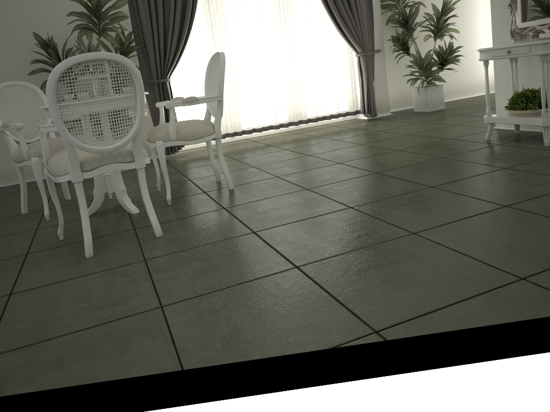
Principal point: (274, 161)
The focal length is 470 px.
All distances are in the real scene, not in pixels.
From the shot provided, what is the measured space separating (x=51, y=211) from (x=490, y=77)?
23.6 feet

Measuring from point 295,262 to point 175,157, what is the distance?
3.87 meters

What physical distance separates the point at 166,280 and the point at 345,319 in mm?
887

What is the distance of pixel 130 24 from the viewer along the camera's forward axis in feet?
18.5

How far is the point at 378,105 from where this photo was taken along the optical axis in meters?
7.03

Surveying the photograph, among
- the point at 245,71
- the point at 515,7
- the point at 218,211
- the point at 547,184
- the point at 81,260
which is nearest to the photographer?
the point at 81,260

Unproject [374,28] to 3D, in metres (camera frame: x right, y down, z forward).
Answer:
(1.44, -1.92, 6.84)

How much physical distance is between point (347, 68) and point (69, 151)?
4887 millimetres

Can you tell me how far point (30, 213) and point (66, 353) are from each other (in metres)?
2.53

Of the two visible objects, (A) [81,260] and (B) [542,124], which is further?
(B) [542,124]

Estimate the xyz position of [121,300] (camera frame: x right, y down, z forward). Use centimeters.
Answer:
(-64, 58, 197)

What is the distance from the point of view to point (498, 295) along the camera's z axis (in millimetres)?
1603

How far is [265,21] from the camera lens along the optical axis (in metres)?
6.15

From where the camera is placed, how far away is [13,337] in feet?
5.84

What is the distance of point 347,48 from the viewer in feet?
21.8

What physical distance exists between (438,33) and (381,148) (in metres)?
3.22

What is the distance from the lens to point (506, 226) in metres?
2.20

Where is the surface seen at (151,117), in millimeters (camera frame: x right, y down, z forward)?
(-1495, -532, 5725)

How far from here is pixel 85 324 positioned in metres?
1.80

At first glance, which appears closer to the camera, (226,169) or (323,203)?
(323,203)

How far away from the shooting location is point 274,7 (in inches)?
245

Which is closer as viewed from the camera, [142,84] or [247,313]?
[247,313]

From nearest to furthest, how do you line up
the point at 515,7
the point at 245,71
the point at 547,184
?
the point at 547,184 < the point at 515,7 < the point at 245,71
